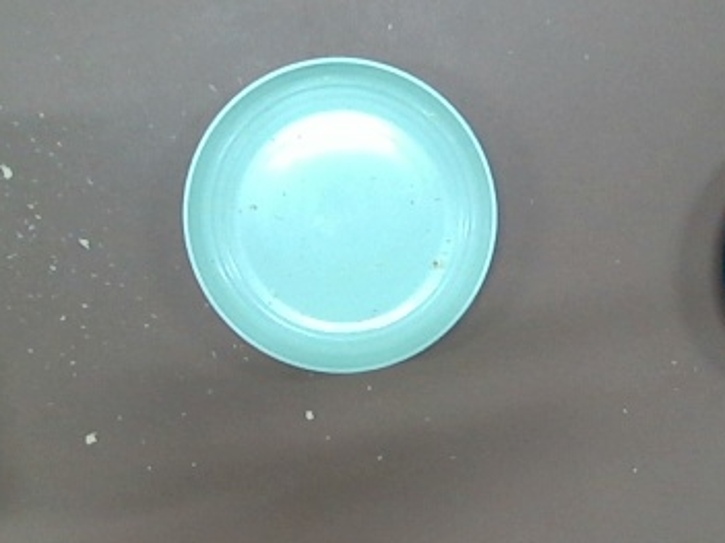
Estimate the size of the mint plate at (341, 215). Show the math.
Actual size ≈ 20.0 cm
Edges: (340, 58), (340, 374)
Size in pixels = 374 − 58 = 316 px
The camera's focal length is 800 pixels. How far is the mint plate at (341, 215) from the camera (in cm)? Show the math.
Depth = focal length × actual size / size in pixels = 800 × 20.0 / 316 = 50.6 cm
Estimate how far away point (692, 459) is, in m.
0.577
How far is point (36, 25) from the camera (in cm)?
49.5
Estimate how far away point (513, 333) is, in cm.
55.2
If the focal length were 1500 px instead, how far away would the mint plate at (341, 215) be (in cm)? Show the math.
Depth = focal length × actual size / size in pixels = 1500 × 20.0 / 316 = 94.9 cm
